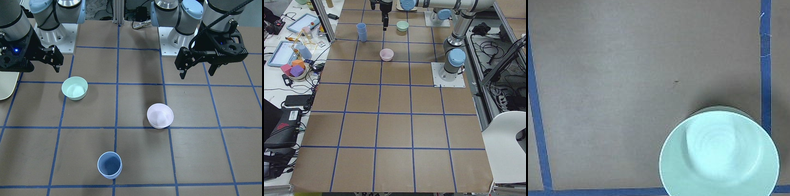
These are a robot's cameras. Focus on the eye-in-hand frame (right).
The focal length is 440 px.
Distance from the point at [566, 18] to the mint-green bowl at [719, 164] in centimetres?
Going straight from the mint-green bowl at [719, 164] to the point at [566, 18] covers 22.2cm.

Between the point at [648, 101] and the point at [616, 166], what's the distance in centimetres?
The point at [616, 166] lies at a distance from the point at [648, 101] of about 8.7cm.

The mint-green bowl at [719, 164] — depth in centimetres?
The mint-green bowl at [719, 164] appears at a camera distance of 48.6cm.

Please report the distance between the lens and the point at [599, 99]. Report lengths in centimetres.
The estimated depth of the point at [599, 99] from the camera is 48.4cm.

